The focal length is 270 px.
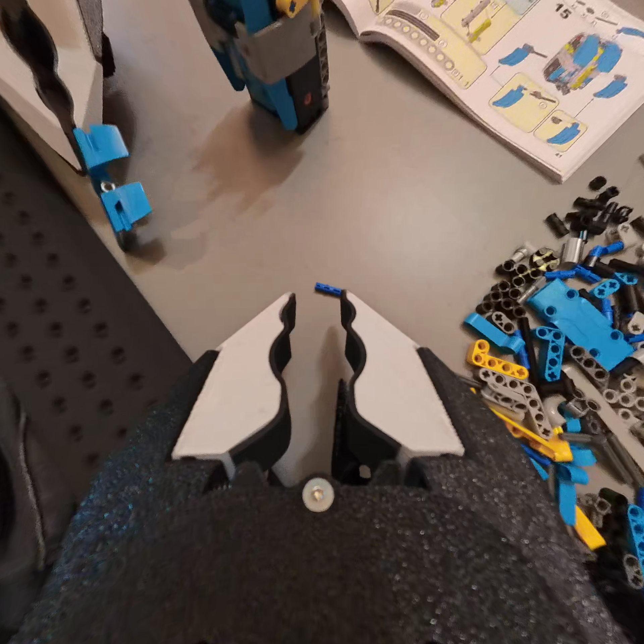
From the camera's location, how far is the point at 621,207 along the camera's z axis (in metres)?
0.169

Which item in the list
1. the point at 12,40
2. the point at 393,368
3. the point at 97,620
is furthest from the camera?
the point at 12,40

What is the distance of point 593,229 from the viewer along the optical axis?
16.8 cm

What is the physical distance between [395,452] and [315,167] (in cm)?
20.0

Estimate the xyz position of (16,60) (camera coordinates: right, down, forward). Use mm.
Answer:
(-169, -145, 150)

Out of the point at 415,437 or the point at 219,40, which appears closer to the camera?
the point at 415,437

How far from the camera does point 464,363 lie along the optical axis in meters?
0.170

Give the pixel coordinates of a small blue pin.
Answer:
(327, 289)

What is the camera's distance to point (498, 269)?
174 millimetres

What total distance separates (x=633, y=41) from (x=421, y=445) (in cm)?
31.9

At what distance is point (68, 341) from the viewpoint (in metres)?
0.175

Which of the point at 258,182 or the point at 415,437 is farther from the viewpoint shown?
the point at 258,182

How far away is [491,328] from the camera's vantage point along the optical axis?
164 mm

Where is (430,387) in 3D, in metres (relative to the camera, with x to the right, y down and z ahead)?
(0.032, 0.019, 0.079)

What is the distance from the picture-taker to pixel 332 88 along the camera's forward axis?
208mm

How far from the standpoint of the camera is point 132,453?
0.205 ft

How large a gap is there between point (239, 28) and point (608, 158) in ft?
0.784

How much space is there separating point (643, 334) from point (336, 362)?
17.8 centimetres
